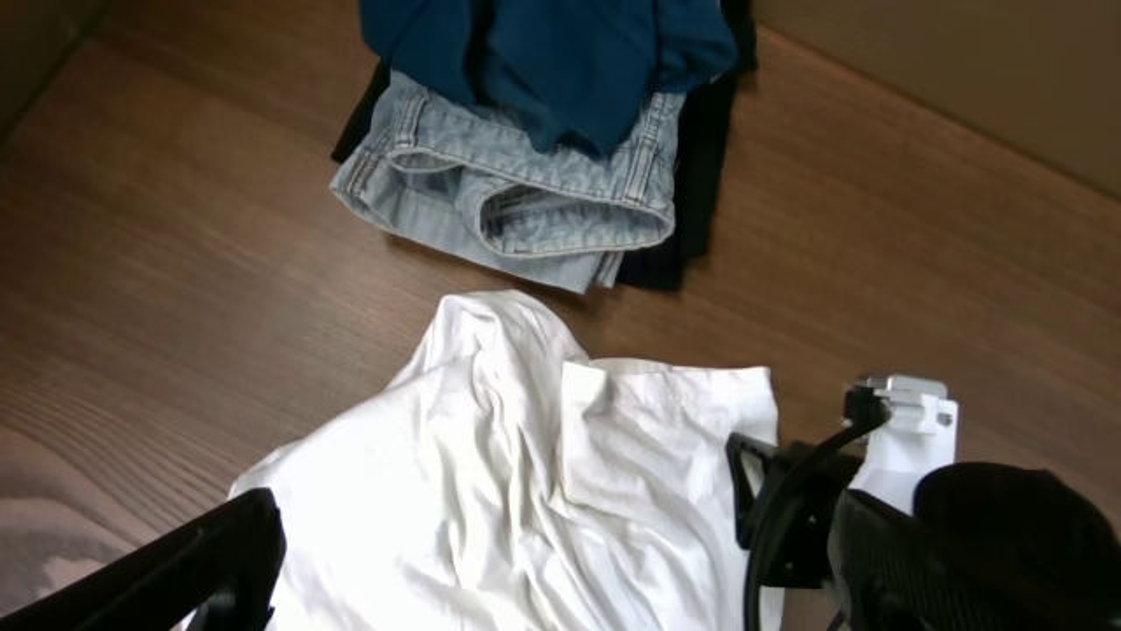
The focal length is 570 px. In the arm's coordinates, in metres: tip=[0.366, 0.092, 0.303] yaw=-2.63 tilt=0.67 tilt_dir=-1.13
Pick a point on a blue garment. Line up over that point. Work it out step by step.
Blue garment: at (561, 63)
Where the gripper would land: (535, 459)
Gap right in the picture ≈ 0.010 m
Gap up in the picture ≈ 0.237 m
Picture right, in the arm's axes = (cos(yaw), sin(yaw)) = (cos(-2.63), sin(-2.63)) = (-0.872, -0.490)
Picture up, in the arm's axes = (-sin(yaw), cos(yaw)) = (0.490, -0.872)
Move = gap right × picture right + gap up × picture up = 0.010 × (-0.872, -0.490) + 0.237 × (0.490, -0.872) = (0.107, -0.212) m
Target = tip + move = (0.366, 0.092) + (0.107, -0.212) = (0.473, -0.120) m
Distance to move = √(0.107² + (-0.212)²) = 0.237 m
Lined up to begin with (within 0.02 m)? 0.237 ≥ 0.02, so no
